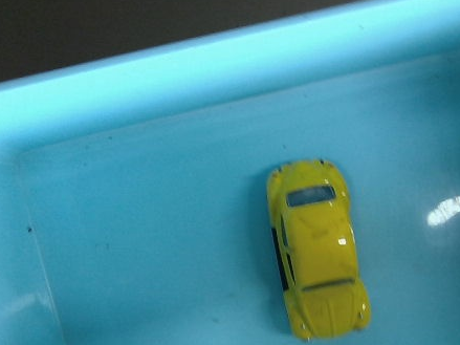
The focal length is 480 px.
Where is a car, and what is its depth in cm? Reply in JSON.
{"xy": [327, 301], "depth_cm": 26.7}
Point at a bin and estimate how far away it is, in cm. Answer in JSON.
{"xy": [108, 326], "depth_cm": 29.0}
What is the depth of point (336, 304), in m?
0.268
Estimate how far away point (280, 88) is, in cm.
28.1
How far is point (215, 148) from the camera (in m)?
0.286
